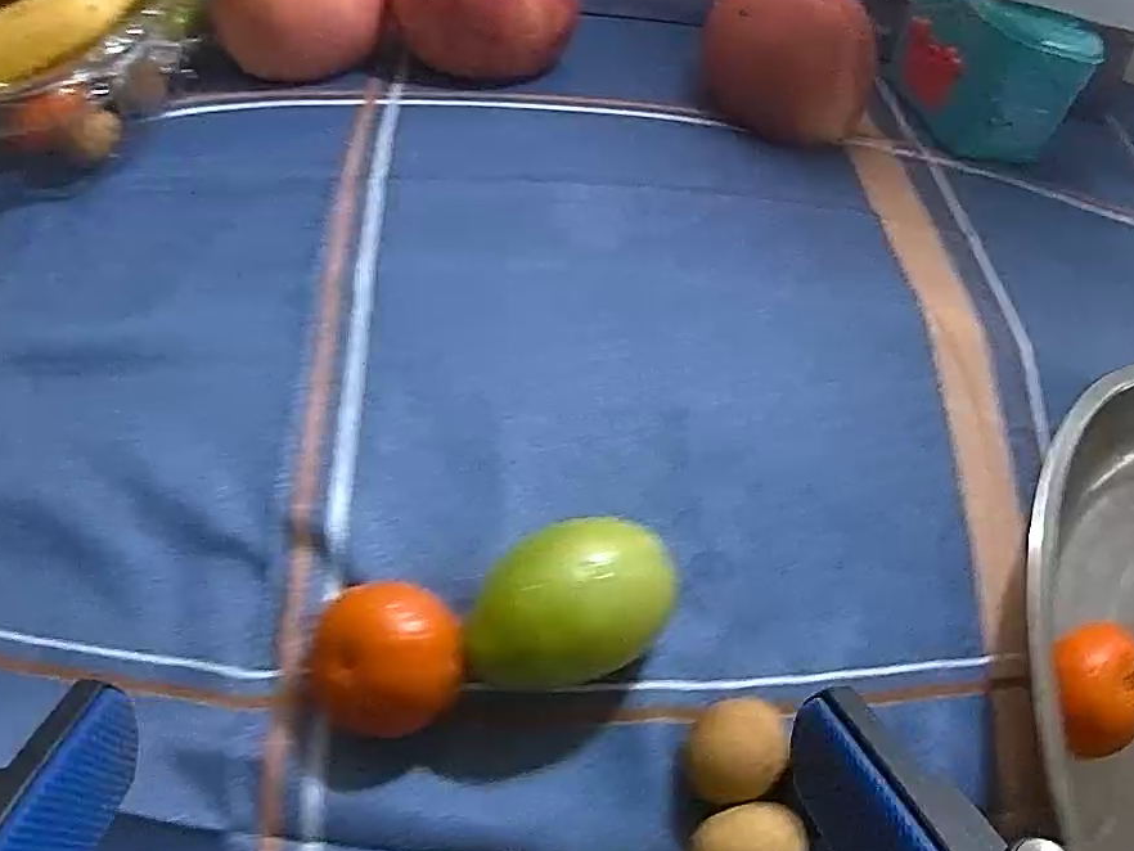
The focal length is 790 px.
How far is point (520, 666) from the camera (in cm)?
16.9
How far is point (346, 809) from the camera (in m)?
0.172
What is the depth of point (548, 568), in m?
0.171
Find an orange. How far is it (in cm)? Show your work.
Location: (382, 661)
Edge pixels: (307, 660), (462, 660)
Size in pixels = 462 - 307 = 155 px
Actual size ≈ 3.5 cm
Distance from the camera = focal length × actual size / size in pixels = 790 × 3.5 / 155 = 17.8 cm
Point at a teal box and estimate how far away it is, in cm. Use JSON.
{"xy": [990, 68], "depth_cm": 25.6}
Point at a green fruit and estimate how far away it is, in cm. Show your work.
Location: (575, 603)
Edge pixels: (468, 622), (677, 580)
Size in pixels = √((677 - 468)² + (622 - 580)²) = 213 px
Actual size ≈ 4.9 cm
Distance from the camera = focal length × actual size / size in pixels = 790 × 4.9 / 213 = 18.2 cm
